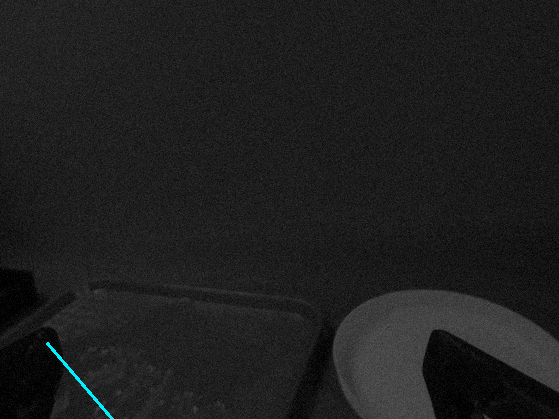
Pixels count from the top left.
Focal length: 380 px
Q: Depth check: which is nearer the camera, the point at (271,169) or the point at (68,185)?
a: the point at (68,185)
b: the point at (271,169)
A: b
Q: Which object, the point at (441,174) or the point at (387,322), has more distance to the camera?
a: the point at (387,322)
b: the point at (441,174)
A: b
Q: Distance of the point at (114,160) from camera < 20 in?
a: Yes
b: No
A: b
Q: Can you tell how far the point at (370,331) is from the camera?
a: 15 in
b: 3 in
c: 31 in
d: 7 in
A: a
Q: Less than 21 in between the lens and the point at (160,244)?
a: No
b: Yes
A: a
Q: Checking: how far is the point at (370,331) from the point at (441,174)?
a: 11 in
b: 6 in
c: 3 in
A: a
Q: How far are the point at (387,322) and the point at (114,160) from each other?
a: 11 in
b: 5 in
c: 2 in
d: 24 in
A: d
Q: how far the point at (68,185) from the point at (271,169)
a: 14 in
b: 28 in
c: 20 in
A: c
